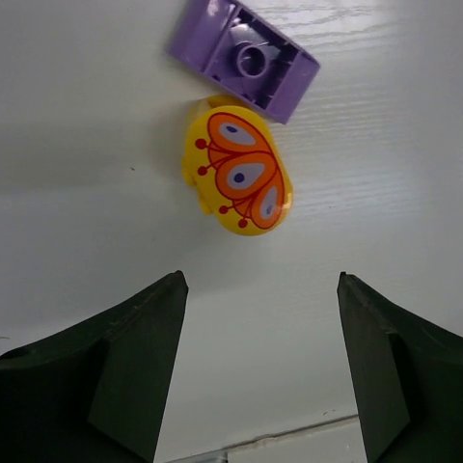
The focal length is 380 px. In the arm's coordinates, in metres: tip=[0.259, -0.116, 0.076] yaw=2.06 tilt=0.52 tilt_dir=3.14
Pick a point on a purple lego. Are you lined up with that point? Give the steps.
Purple lego: at (221, 40)
Spot straight below the gripper: (241, 239)
Offset right in the picture ≈ -0.004 m
Offset up in the picture ≈ 0.087 m
Picture right, in the arm's axes = (cos(yaw), sin(yaw)) = (cos(2.06), sin(2.06)) = (-0.470, 0.883)
Picture up, in the arm's axes = (-sin(yaw), cos(yaw)) = (-0.883, -0.470)
Move = offset right * picture right + offset up * picture up = -0.004 * (-0.470, 0.883) + 0.087 * (-0.883, -0.470) = (-0.075, -0.044) m
New position = tip + move = (0.259, -0.116) + (-0.075, -0.044) = (0.184, -0.160) m
Distance to move = sqrt((-0.075)^2 + (-0.044)^2) = 0.087 m
Lined up (within 0.02 m)? 0.087 >= 0.02, so no
